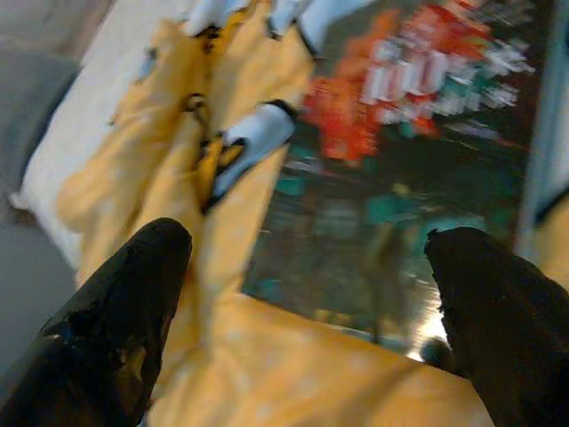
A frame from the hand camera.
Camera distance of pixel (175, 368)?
From the viewpoint of this photo, pixel (175, 368) is 10.0 inches away.

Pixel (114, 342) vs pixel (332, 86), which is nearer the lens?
Depth-wise, of pixel (114, 342) and pixel (332, 86), the nearer is pixel (114, 342).

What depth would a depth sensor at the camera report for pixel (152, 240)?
The camera is separated from pixel (152, 240) by 3.4 inches.

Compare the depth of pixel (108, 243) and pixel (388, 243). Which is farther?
Of pixel (108, 243) and pixel (388, 243), the one farther from the camera is pixel (108, 243).

